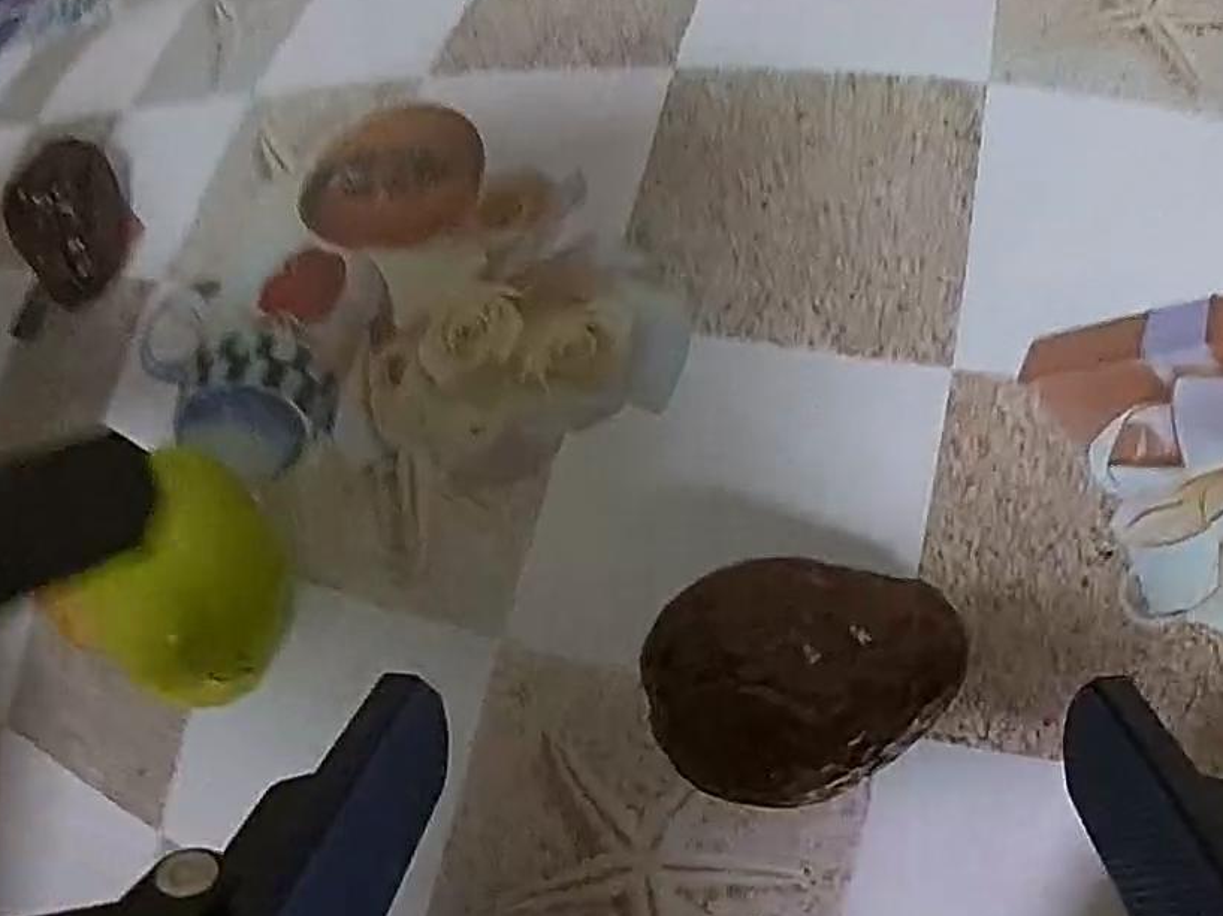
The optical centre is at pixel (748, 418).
Give the green mango's coordinates in the camera frame, in centimetres, with axes x right, y up, z backward.
(-9.4, -2.4, -13.6)
